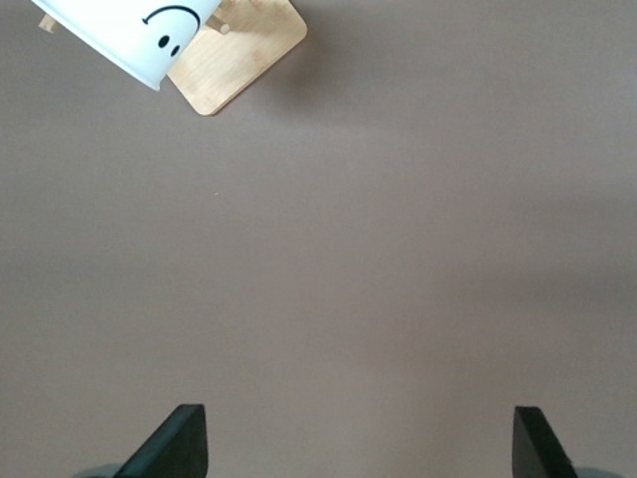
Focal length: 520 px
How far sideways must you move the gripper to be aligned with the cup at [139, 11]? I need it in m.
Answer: 0.144 m left.
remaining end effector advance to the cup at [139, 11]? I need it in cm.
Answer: 16.5 cm.
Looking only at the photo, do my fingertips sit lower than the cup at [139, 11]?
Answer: Yes.
